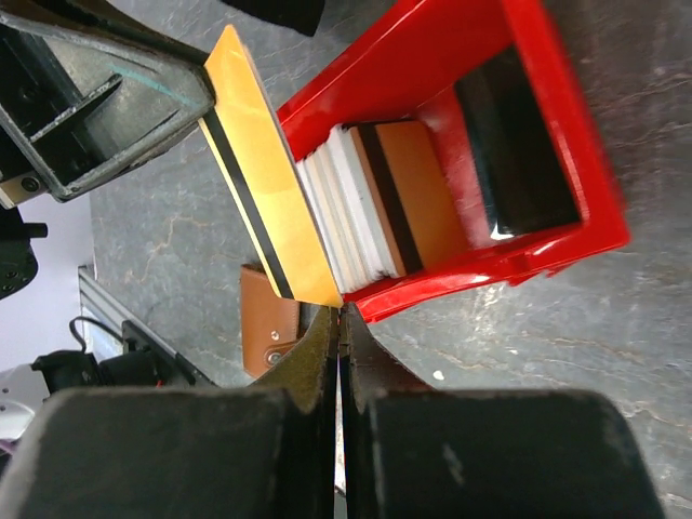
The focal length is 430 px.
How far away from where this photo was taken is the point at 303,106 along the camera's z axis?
21.2 cm

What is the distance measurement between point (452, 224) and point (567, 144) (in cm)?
11.0

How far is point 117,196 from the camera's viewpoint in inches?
23.31

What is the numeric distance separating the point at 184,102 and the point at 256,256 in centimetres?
25.6

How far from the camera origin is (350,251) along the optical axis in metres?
0.240

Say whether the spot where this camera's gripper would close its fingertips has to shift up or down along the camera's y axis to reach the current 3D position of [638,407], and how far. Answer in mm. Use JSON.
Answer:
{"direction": "down", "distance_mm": 54}

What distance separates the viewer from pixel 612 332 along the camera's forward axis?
0.678ft

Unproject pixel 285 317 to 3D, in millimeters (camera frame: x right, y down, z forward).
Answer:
(-49, 47, 356)

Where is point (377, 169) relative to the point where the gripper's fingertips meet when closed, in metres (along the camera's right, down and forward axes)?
(0.020, -0.067, 0.081)

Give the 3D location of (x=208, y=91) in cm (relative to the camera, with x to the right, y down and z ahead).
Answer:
(-4.5, -5.6, 13.9)

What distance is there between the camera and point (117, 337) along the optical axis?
0.669 m

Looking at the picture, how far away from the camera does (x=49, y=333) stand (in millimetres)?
762

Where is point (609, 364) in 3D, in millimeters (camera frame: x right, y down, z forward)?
(133, 52, 210)

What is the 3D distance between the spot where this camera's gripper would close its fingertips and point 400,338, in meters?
0.157

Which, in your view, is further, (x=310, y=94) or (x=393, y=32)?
(x=310, y=94)

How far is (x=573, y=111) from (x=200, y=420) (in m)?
0.146

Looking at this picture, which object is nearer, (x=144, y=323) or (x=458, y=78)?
(x=458, y=78)

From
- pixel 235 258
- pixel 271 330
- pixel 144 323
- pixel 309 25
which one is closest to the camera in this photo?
pixel 309 25

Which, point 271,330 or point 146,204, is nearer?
point 271,330

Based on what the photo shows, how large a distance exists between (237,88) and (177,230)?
1.274ft

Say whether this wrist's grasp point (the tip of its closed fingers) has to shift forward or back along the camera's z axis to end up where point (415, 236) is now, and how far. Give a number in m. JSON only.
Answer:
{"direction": "forward", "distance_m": 0.083}

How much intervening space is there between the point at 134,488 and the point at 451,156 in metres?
0.242

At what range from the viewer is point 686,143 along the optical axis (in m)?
0.177

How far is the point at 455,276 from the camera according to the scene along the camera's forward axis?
0.171 meters

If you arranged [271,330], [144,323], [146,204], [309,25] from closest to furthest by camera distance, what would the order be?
[309,25] < [271,330] < [146,204] < [144,323]

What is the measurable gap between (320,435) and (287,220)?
0.318ft

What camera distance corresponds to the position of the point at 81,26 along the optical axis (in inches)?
5.80
